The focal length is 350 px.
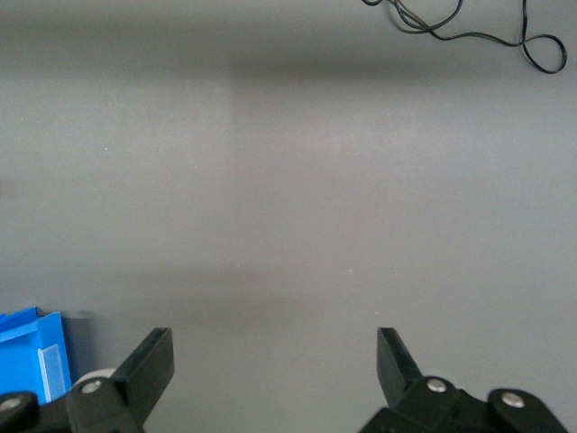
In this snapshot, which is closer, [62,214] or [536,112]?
[536,112]

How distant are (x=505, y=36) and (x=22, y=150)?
816 millimetres

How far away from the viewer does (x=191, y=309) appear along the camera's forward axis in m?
0.61

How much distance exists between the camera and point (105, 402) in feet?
0.33

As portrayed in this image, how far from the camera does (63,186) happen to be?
1.943ft

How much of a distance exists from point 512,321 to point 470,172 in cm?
27.2

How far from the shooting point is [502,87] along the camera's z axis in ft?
1.82

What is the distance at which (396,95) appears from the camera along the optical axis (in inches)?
22.14

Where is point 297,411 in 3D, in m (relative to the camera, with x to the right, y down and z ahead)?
(0.013, 0.351, 0.628)

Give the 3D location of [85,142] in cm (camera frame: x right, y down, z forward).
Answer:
(-34.6, -12.8, 58.3)

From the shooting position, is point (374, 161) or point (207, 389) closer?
point (374, 161)

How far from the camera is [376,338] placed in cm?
60.9

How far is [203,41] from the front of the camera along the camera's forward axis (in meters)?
0.56

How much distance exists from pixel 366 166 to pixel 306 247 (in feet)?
0.55

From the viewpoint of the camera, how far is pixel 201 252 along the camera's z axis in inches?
23.59

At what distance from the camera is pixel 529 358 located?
0.61 metres

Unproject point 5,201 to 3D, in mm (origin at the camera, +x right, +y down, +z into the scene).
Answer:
(-494, -28, 599)

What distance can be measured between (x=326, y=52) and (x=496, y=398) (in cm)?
55.9

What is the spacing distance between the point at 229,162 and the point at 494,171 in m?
0.44

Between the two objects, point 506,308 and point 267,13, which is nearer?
point 267,13

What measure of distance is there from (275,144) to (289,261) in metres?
0.20
